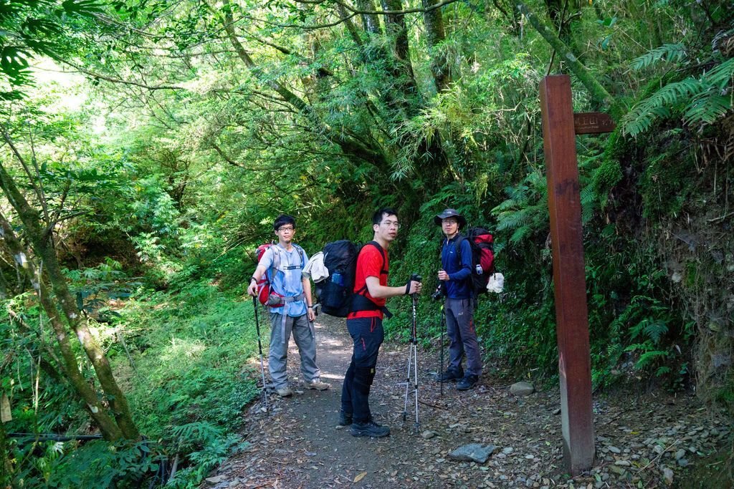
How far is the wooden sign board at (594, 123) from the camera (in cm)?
391.8
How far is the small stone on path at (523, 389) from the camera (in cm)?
576.2
